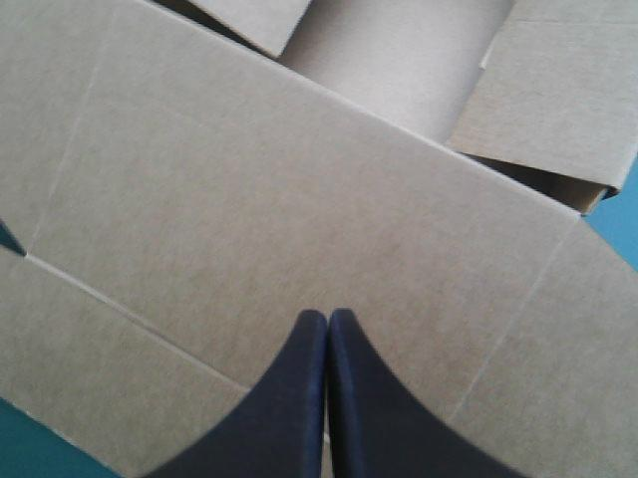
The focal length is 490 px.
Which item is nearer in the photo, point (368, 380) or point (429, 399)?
point (368, 380)

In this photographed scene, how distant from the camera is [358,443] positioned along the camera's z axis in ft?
0.219

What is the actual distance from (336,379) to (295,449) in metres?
0.027

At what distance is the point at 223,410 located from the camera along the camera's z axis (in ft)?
0.632

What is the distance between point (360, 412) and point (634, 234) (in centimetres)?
32.0

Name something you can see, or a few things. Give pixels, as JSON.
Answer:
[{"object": "lid panel", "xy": [299, 189]}]

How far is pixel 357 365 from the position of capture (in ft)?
0.297

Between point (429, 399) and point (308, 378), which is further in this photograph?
point (429, 399)

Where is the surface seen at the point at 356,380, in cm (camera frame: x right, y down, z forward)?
(0.7, 2.9, 8.6)

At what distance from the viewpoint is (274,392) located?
3.22 inches

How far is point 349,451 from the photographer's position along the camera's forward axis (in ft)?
0.215

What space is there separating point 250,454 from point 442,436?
2.6 centimetres

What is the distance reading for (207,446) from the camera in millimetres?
66

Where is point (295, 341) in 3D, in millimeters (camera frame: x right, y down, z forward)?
(-5, 26, 100)

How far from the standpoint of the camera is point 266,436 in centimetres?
6.9

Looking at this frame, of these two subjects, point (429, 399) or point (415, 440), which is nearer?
point (415, 440)

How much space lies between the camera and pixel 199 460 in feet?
0.205
